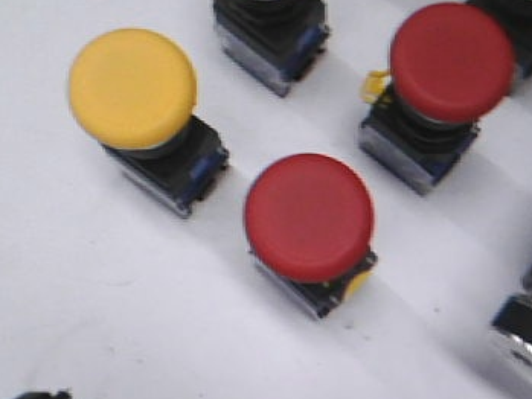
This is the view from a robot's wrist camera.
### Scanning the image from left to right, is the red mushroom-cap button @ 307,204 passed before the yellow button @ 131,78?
no

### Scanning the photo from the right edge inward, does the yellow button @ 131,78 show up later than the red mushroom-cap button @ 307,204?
yes

